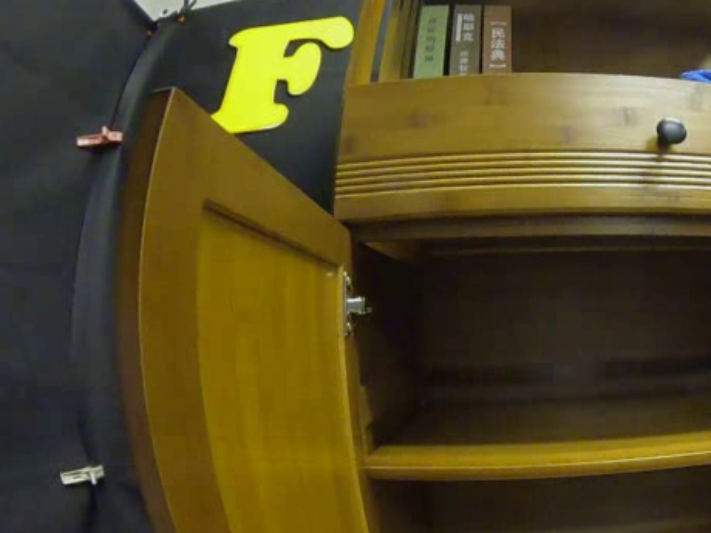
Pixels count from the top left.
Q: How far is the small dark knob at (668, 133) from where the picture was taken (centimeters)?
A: 32.9 centimeters
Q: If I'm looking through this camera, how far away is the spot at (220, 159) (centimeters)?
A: 19.5 centimeters
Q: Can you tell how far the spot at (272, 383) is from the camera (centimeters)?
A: 24.2 centimeters
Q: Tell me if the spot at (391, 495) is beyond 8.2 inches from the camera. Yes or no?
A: Yes
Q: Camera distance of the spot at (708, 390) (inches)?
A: 21.7 inches
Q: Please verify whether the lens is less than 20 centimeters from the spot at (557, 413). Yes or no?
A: No
